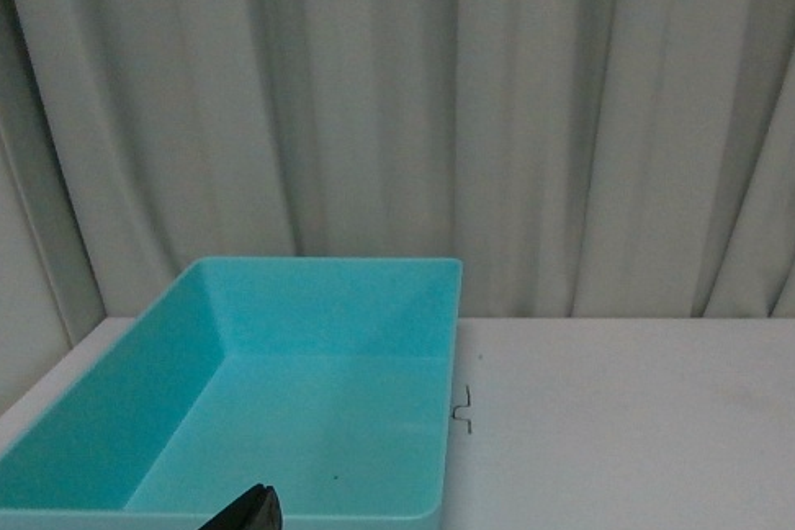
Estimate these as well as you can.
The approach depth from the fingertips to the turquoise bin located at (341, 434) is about 35 centimeters.
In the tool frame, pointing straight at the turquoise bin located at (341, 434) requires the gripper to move down.
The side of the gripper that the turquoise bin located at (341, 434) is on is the left.
